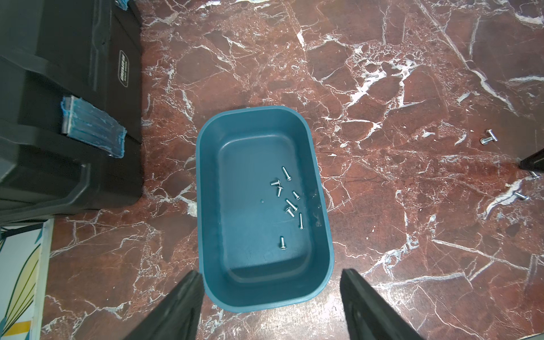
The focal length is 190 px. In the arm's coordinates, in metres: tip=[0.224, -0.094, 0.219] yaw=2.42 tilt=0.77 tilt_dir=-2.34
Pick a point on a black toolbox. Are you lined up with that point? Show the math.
Black toolbox: at (70, 47)
Where the gripper would land if lowered vertically: (264, 246)
Offset right in the image ≈ -0.228 m
Offset up in the image ≈ 0.214 m
Image right, in the arm's axes = (cos(yaw), sin(yaw)) = (cos(2.42), sin(2.42)) = (-0.751, 0.661)
Image up, in the arm's axes = (-sin(yaw), cos(yaw)) = (-0.661, -0.751)
Move = offset right × image right + offset up × image up = -0.228 × (-0.751, 0.661) + 0.214 × (-0.661, -0.751) = (0.030, -0.311) m
Goal = tip + move = (0.224, -0.094) + (0.030, -0.311) = (0.254, -0.405) m
Length of the move = √(0.030² + (-0.311)²) = 0.312 m
Lined up (within 0.02 m)? 0.312 ≥ 0.02, so no
